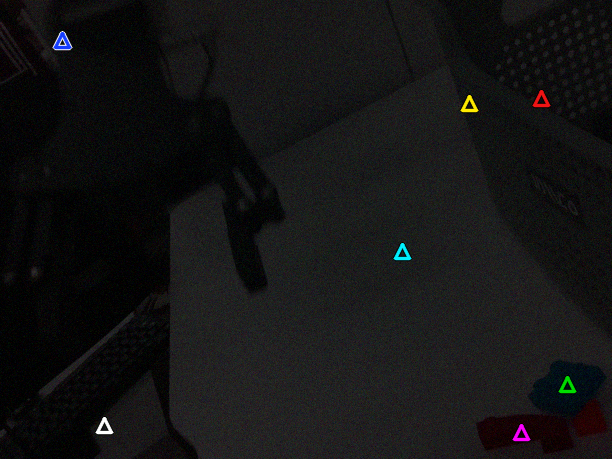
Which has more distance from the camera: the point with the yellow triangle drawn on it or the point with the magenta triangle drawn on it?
the point with the yellow triangle drawn on it

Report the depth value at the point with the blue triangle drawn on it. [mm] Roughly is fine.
305 mm

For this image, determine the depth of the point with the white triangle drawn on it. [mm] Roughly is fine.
803 mm

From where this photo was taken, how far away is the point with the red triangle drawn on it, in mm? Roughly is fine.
470 mm

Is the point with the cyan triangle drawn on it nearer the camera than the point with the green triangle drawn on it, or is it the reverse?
the point with the green triangle drawn on it

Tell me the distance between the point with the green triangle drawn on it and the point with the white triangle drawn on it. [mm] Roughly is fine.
666 mm

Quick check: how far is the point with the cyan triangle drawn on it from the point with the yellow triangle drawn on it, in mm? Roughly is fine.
147 mm

